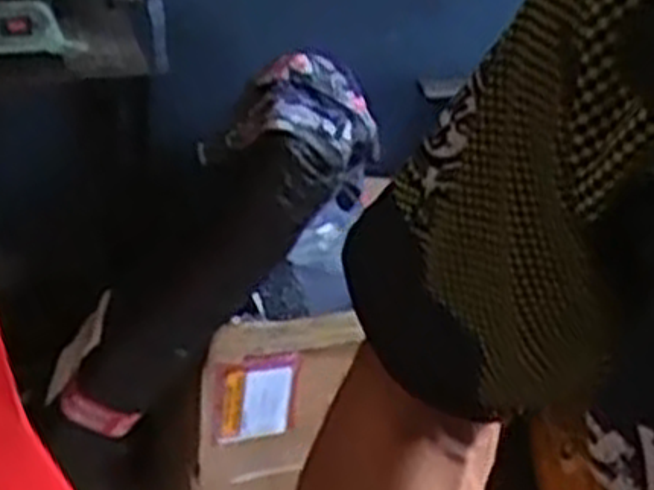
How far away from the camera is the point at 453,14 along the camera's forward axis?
4.656ft

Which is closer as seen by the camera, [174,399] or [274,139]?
[274,139]

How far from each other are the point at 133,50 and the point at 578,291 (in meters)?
1.085

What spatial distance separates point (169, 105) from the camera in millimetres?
1348

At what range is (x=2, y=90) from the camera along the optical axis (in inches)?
53.03

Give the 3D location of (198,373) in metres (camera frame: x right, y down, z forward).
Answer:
(-0.151, 0.151, 1.318)

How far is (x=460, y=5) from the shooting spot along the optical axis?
141.7cm

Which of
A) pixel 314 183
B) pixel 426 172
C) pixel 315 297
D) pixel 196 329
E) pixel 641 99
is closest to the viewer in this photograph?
pixel 641 99

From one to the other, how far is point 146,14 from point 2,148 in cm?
24.7

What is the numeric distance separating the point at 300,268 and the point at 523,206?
104.1cm

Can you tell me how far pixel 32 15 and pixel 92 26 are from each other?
7.1cm

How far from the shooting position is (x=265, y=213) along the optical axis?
116.0 cm

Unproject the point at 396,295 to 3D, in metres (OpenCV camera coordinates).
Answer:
(0.029, 0.021, 0.472)

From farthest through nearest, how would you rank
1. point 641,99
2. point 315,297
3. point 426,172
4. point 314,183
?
point 315,297, point 314,183, point 426,172, point 641,99

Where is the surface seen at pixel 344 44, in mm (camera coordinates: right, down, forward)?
(21, -245, 1398)

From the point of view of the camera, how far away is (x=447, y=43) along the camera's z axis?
56.39 inches

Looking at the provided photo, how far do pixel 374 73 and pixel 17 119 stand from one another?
0.446 meters

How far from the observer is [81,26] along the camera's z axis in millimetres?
1352

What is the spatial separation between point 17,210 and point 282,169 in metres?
0.474

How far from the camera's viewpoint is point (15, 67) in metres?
1.343

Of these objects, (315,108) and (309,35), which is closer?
(315,108)

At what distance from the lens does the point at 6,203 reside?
56.52 inches
